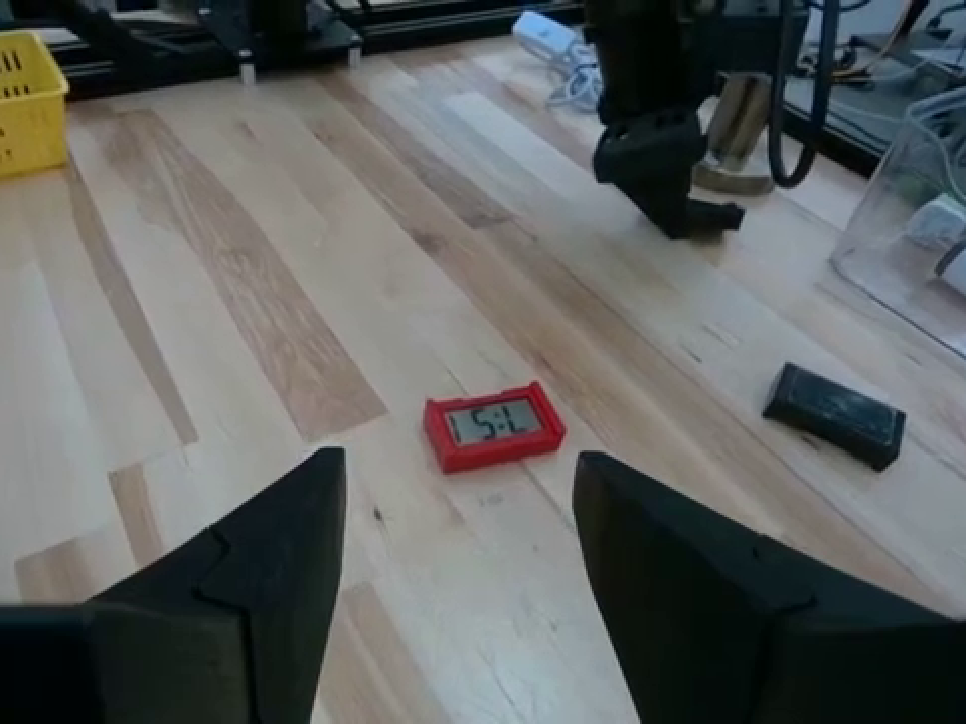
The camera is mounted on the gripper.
Projected onto the approach axis, the distance from the fingertips to the red block comes to 0.188 m.
